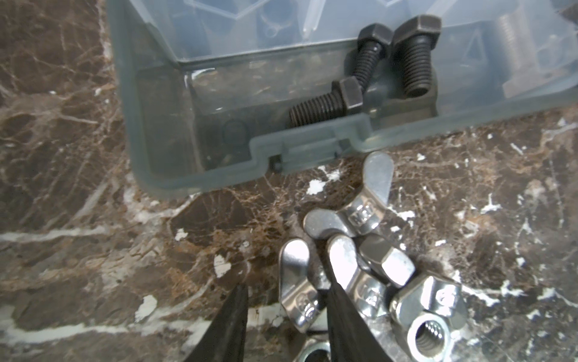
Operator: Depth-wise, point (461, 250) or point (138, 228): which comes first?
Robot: point (138, 228)
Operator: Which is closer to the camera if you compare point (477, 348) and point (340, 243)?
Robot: point (340, 243)
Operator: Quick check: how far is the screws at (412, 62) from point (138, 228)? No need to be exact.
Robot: roughly 16 cm
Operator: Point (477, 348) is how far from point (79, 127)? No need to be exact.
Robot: roughly 25 cm
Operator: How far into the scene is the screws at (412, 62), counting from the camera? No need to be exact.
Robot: roughly 11 cm
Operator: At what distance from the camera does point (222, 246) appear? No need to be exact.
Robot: roughly 11 cm
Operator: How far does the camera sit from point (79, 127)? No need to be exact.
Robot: roughly 10 cm
